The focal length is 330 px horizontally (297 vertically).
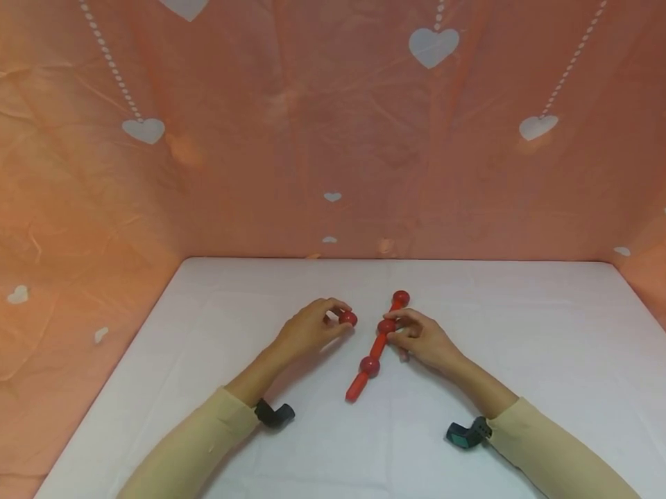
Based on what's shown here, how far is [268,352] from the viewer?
487 mm

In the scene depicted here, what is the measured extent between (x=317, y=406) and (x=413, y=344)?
7.47 inches

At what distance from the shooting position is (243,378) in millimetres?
460

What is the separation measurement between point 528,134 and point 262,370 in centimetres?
57.1

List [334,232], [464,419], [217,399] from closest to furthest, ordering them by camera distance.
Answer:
[217,399] < [464,419] < [334,232]

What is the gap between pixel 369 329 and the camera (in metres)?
0.64

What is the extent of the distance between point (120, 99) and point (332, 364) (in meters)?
0.56

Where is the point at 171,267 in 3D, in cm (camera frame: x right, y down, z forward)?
(-36.1, 4.4, 75.1)

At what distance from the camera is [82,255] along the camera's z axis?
1.786 ft

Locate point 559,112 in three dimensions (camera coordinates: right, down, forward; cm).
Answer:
(34.3, -23.1, 48.3)

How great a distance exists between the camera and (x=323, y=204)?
2.012ft

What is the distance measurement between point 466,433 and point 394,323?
0.724 ft

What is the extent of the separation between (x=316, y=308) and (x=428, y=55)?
1.408 feet

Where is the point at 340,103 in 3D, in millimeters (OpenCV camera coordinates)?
(11, -226, 454)

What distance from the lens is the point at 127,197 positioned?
581mm

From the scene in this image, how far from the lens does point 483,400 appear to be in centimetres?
46.5

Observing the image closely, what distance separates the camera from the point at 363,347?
0.61 meters

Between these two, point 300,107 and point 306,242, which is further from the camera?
point 306,242

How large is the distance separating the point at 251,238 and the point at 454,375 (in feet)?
1.61

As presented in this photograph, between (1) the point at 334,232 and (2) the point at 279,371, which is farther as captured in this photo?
(1) the point at 334,232

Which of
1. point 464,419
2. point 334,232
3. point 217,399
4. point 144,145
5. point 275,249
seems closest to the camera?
point 217,399

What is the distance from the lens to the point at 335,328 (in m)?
0.55

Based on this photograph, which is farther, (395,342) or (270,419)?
(395,342)
